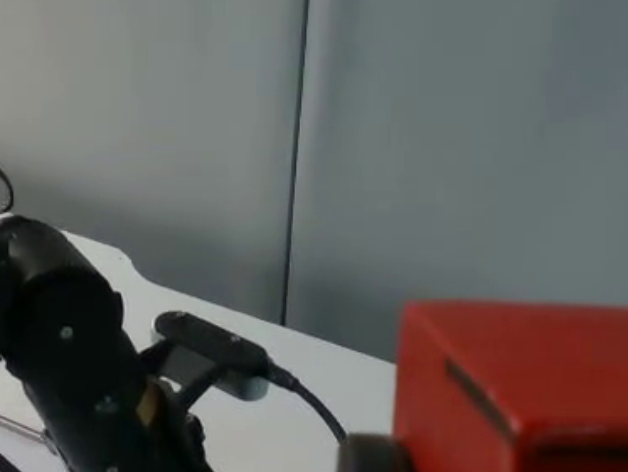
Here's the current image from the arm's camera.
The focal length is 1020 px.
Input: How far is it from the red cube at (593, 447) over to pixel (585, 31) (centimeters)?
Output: 65.4 centimeters
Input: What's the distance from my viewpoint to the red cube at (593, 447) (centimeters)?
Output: 7.6 centimeters
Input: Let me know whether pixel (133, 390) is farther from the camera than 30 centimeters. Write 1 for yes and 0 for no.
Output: 1
